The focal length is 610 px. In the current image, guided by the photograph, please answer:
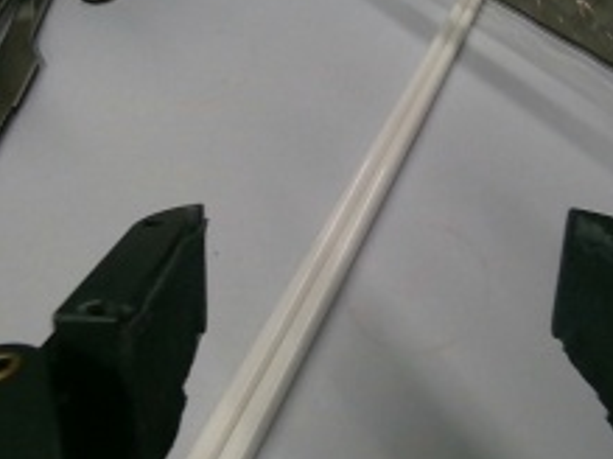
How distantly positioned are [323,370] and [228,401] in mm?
26

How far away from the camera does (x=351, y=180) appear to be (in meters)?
0.189

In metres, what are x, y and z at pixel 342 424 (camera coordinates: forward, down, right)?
(0.153, 0.048, 0.009)

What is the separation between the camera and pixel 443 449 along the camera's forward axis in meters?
0.145

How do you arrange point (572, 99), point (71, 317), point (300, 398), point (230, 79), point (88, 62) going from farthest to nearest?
point (88, 62) → point (230, 79) → point (572, 99) → point (300, 398) → point (71, 317)

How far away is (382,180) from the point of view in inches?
7.34

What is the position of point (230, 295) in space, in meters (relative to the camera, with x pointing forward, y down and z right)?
(0.178, 0.019, -0.022)

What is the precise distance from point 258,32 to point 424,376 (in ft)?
0.482

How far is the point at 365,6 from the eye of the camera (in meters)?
0.228

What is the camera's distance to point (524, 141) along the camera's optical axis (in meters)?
0.182

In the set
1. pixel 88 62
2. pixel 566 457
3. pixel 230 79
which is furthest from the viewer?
pixel 88 62

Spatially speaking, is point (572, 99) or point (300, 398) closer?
point (300, 398)

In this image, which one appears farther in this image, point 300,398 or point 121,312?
point 300,398

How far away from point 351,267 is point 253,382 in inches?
1.63

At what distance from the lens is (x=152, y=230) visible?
0.091 meters

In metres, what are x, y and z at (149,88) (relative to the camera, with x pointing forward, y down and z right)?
(0.230, -0.054, -0.060)

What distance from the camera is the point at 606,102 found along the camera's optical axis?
183 mm

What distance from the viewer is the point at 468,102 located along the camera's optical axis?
195mm

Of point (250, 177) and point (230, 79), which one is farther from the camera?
point (230, 79)

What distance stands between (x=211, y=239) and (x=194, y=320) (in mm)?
97

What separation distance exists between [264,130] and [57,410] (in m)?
0.153

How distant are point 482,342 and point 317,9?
144 millimetres

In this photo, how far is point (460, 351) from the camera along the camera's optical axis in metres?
0.155
